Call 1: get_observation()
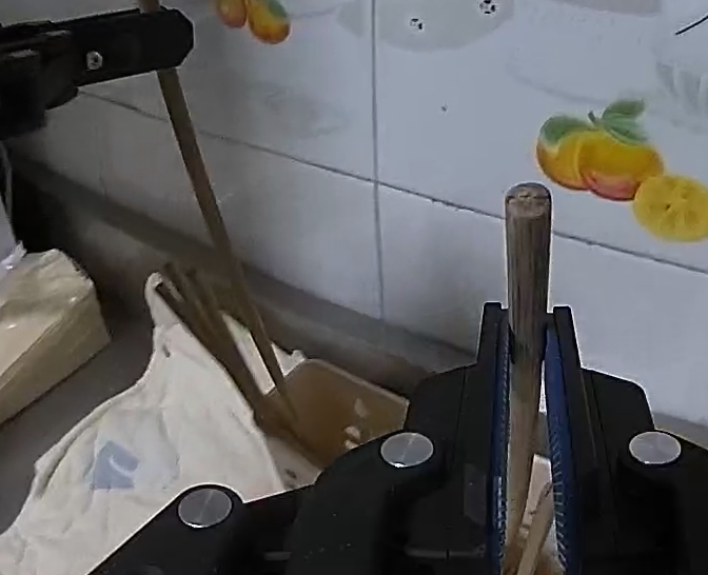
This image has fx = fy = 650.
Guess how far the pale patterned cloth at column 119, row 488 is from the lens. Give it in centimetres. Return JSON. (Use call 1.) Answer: {"result_cm": 47.1}
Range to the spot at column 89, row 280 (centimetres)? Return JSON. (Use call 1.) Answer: {"result_cm": 59.7}
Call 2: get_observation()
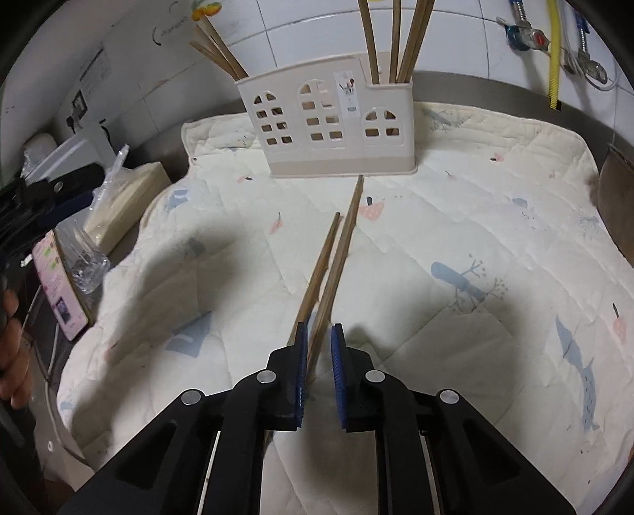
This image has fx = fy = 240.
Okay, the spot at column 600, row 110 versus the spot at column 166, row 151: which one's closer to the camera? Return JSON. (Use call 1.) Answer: {"result": "spot at column 600, row 110"}
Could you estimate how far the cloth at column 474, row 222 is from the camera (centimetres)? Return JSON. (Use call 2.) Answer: {"result_cm": 18.1}
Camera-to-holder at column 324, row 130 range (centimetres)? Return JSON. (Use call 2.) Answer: {"result_cm": 23.4}
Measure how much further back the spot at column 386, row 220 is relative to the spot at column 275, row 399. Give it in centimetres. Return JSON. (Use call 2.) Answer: {"result_cm": 13.3}
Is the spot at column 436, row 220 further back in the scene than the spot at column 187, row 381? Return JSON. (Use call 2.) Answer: {"result": true}
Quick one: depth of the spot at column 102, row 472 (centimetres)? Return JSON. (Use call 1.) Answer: {"result_cm": 47.9}
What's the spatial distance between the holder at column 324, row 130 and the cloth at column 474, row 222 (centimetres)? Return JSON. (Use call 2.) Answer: {"result_cm": 17.9}
